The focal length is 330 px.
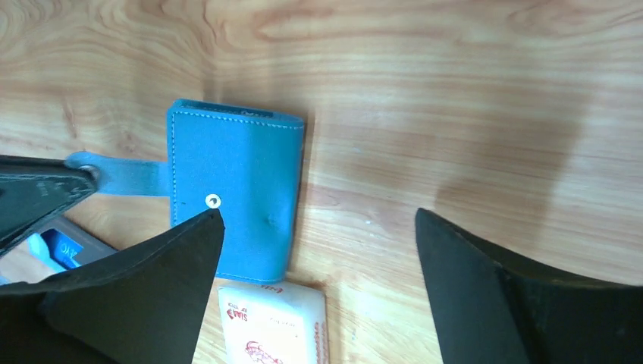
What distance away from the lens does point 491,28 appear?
0.425 ft

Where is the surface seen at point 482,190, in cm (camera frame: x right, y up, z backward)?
(7.4, -0.5, -14.6)

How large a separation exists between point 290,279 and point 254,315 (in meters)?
0.032

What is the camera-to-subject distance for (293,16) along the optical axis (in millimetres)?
170

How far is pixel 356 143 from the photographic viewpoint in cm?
17.1

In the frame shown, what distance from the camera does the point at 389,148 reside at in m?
0.163

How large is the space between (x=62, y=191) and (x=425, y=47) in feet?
0.606

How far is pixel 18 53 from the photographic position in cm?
32.5

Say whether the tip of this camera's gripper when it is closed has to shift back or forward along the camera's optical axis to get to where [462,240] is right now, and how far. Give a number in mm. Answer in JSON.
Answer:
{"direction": "back", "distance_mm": 54}

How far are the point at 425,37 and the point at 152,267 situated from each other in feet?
0.450

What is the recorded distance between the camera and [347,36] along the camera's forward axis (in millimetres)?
159

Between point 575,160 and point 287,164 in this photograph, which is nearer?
point 575,160

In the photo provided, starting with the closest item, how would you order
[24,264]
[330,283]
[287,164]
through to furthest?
[287,164]
[330,283]
[24,264]

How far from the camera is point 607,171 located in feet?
0.403

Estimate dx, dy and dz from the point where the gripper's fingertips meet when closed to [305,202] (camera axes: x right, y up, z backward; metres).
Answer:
(-0.001, 0.004, -0.047)

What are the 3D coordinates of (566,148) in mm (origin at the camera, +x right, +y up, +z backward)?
(98, 13, -127)

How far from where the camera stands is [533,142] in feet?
0.434

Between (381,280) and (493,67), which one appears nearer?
(493,67)

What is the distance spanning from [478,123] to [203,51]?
0.167 m

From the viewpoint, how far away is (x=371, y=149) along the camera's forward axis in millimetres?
168

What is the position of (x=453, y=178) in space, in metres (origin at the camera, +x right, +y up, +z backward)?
(0.063, 0.001, -0.151)

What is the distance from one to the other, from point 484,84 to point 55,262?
0.418 metres

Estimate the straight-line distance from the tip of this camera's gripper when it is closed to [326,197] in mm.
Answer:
41

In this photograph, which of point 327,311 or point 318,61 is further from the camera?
point 327,311

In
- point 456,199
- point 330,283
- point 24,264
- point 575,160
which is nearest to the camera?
point 575,160

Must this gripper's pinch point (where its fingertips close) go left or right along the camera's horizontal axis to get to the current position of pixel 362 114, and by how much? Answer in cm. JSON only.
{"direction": "right", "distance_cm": 2.8}
